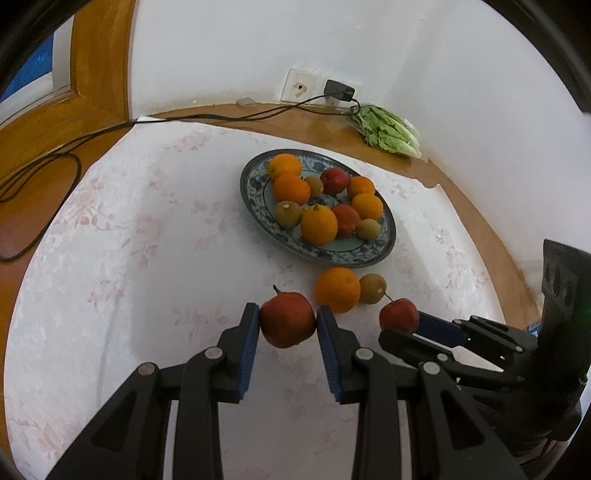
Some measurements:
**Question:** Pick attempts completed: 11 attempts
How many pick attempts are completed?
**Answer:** 11 pick attempts have been completed.

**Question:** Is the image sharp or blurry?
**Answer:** Fairly sharp overall

**Question:** What's the 3D distance the red apple at pixel (287, 325) to the point at (429, 144)? Tell me briefly.
**Answer:** Around 746 millimetres, point to point.

**Question:** Nearer to camera: the red apple at pixel (287, 325), or the point at (429, 144)? Tell me briefly.
**Answer:** Should be the red apple at pixel (287, 325).

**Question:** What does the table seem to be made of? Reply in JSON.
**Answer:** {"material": "wood"}

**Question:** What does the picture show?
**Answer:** A robot gripper reaches over a cloth-covered wooden table with a plate of fruit, some loose fruit and a leafy green vegetable near a wall outlet.

